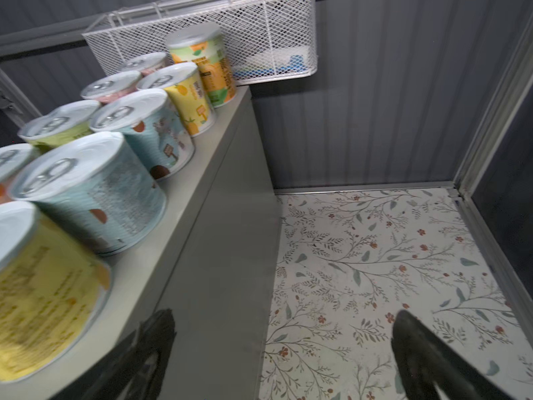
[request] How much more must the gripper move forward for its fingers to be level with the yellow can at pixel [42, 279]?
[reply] 2.4 centimeters
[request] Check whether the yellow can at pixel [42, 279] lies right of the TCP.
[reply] No
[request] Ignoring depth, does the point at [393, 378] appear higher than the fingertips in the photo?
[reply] No
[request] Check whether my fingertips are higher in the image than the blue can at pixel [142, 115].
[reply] No
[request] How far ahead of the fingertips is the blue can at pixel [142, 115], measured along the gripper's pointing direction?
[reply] 14.7 centimeters
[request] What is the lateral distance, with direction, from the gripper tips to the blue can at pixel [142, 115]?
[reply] Left by 12.2 centimeters
